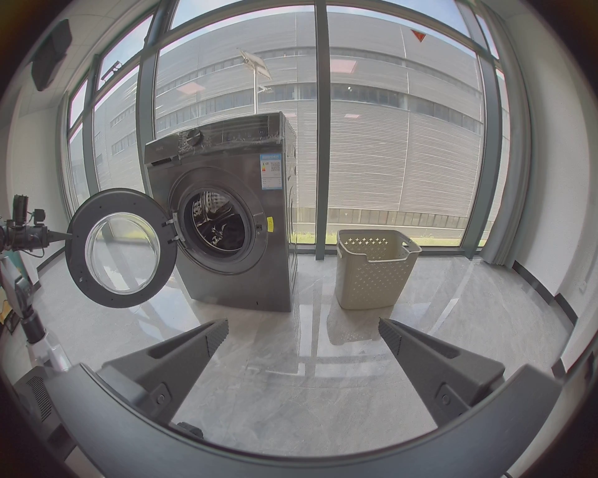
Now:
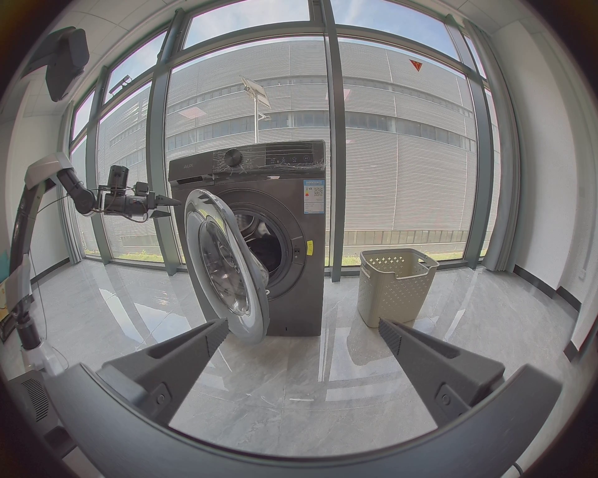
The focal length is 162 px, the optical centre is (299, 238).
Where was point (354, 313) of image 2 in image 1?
[333, 292]
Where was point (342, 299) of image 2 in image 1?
[322, 277]
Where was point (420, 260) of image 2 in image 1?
[403, 244]
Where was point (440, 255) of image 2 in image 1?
[435, 240]
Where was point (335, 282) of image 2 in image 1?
[319, 260]
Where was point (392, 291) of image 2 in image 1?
[365, 274]
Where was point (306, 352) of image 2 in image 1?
[274, 327]
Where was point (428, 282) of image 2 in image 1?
[408, 268]
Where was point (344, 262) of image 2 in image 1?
[329, 241]
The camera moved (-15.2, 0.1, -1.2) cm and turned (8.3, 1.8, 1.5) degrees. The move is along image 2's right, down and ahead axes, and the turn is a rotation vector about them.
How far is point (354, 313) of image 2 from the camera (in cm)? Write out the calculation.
Match in image 1: (333, 292)
Lens distortion: too large to triangulate
Depth by eye ≈ 85.3 cm
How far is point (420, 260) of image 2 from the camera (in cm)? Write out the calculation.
Match in image 1: (403, 244)
Lens distortion: too large to triangulate
Depth by eye ≈ 80.2 cm
